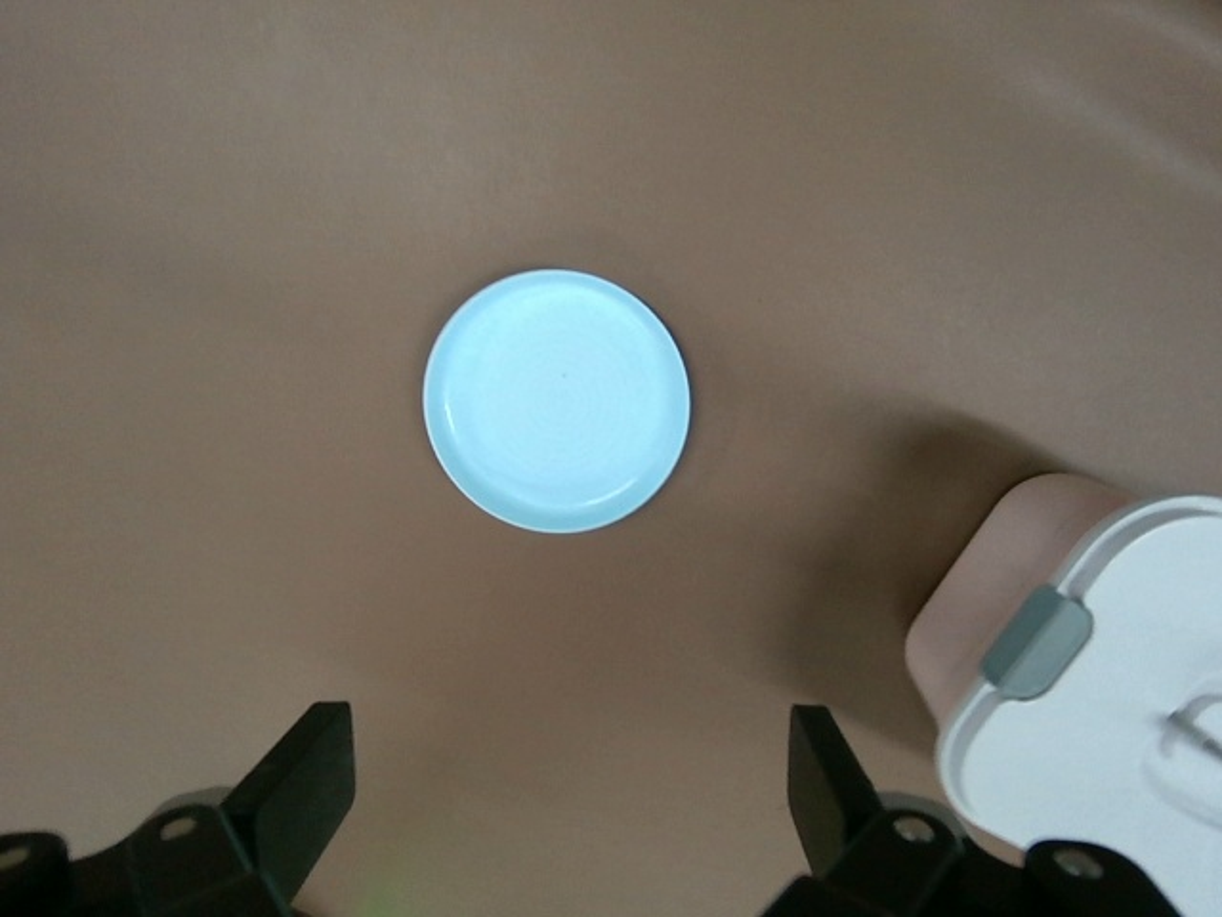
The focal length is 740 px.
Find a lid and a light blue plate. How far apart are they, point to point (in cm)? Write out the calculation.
Lid: at (1089, 740), depth ≈ 43.3 cm
Light blue plate: at (558, 400), depth ≈ 53.1 cm
Offset across the image ≈ 38.3 cm
Depth offset = 53.1 - 43.3 = 9.8 cm
Total distance = sqrt(offset across the image^2 + depth offset^2) = sqrt(38.3^2 + 9.8^2) = 39.5 cm
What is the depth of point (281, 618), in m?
0.58
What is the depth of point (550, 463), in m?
0.54
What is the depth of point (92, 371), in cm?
53.2
